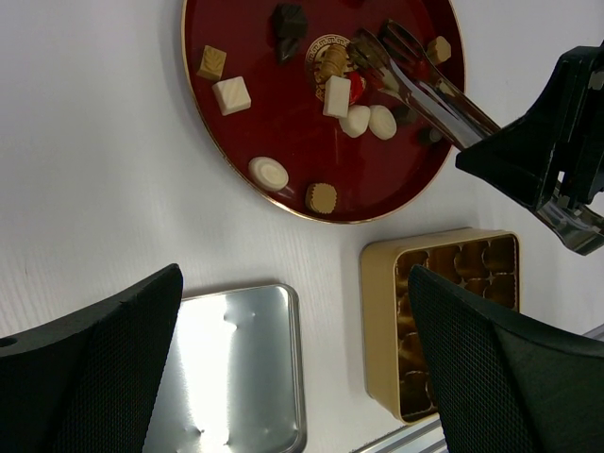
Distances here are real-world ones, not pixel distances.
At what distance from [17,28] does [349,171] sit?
0.290m

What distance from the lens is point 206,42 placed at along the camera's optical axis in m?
0.312

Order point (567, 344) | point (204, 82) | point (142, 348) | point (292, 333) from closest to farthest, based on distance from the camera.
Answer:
point (567, 344)
point (142, 348)
point (204, 82)
point (292, 333)

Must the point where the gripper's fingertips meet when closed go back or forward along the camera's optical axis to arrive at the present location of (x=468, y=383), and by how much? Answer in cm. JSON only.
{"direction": "back", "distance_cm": 5.1}

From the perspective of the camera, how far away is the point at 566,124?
0.216 m

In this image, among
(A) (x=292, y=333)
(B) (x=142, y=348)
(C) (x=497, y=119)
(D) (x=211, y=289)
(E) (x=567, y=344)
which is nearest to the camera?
(E) (x=567, y=344)

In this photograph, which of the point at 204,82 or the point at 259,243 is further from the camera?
the point at 259,243

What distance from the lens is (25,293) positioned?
274 millimetres

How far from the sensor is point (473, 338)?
96 millimetres

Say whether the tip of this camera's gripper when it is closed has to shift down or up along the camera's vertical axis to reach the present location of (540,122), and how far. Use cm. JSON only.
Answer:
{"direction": "up", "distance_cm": 8.7}

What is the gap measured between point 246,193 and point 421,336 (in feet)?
0.772

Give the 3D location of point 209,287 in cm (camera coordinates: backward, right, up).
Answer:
(-33.1, -8.3, -5.3)

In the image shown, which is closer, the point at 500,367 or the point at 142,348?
the point at 500,367

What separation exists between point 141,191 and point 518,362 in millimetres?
293

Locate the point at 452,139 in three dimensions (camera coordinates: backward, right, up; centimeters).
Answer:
(-31.0, 12.6, 7.5)

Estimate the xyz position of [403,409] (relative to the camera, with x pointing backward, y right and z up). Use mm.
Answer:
(-376, 103, -185)

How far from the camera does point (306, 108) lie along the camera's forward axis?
0.356 m

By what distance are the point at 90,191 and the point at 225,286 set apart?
0.135m

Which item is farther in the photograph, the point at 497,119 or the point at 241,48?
the point at 497,119

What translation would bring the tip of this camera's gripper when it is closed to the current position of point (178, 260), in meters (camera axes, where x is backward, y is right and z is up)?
(-0.169, -0.103, -0.009)

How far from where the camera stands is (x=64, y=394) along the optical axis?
7.5cm

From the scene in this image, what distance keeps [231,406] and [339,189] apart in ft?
0.766

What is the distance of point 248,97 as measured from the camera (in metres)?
0.318

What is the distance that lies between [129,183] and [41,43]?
115mm

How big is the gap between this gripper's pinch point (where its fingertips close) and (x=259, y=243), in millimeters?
203

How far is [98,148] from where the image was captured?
11.32 inches

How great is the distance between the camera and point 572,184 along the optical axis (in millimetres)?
231
